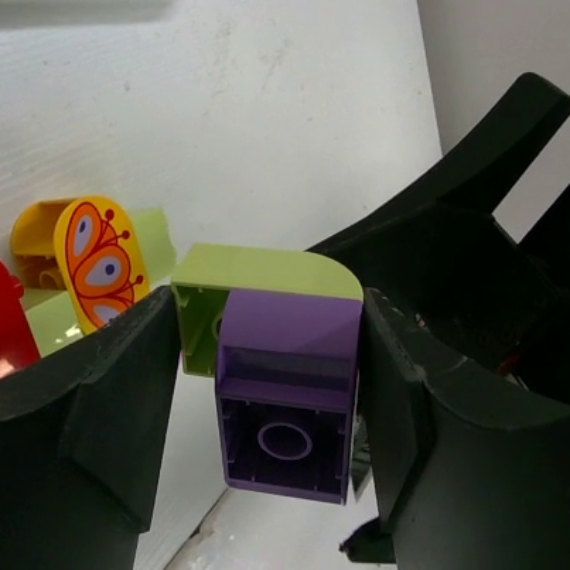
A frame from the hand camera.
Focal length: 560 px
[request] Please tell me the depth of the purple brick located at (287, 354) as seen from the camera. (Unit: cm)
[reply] 12.4 centimeters
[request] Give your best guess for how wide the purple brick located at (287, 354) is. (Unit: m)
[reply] 0.031 meters
